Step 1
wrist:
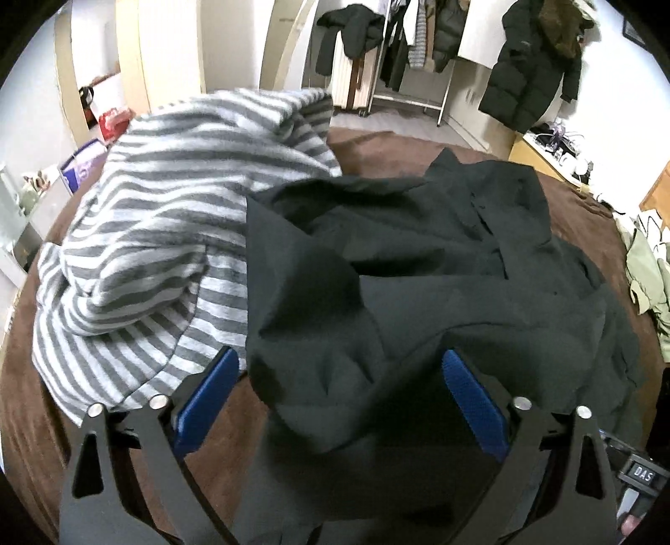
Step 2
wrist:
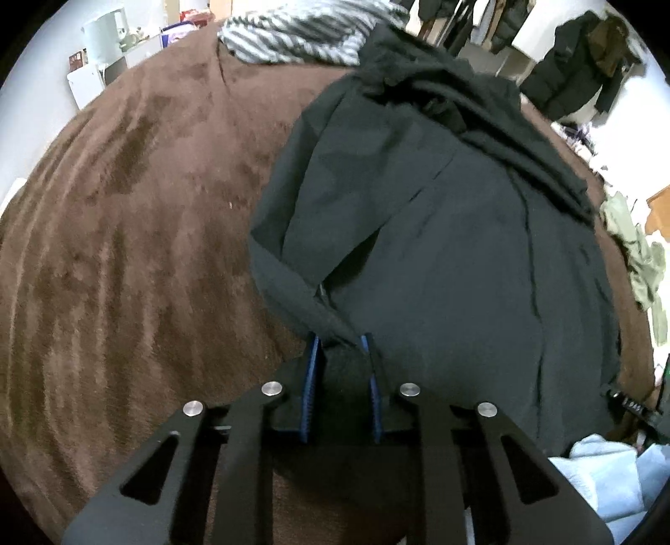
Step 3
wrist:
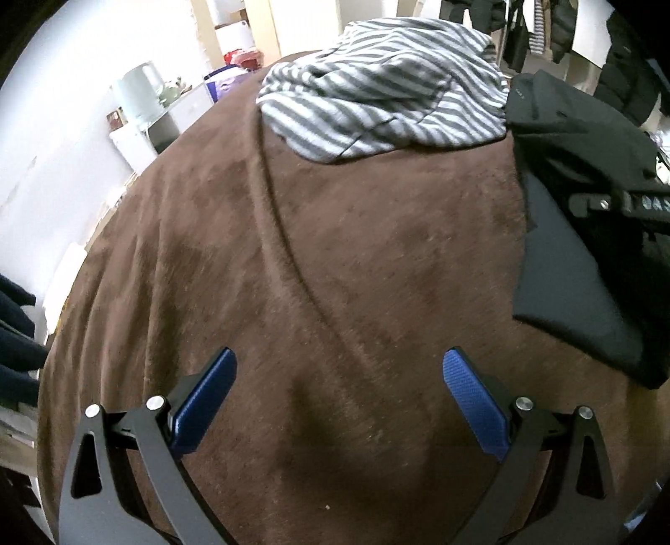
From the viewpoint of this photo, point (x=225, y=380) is ninety-nine millimetres away.
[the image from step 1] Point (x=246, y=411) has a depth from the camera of one hundred sixty-two millimetres.
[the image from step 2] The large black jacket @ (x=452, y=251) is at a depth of one hundred eighty-four millimetres.
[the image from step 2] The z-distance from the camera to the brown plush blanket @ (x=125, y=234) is one hundred forty-five millimetres.
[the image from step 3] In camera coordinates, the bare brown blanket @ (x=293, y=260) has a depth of one hundred eighty-four millimetres.
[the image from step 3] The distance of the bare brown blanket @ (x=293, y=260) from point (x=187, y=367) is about one hundred nine millimetres.
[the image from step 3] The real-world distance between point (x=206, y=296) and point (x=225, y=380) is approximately ninety-four millimetres.
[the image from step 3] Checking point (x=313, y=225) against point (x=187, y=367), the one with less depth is point (x=187, y=367).
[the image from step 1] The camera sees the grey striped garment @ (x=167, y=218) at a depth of one hundred forty-two millimetres.
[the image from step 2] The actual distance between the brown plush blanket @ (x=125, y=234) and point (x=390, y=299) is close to two hundred millimetres.
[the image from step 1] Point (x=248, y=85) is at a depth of one thousand five hundred fifty-six millimetres.
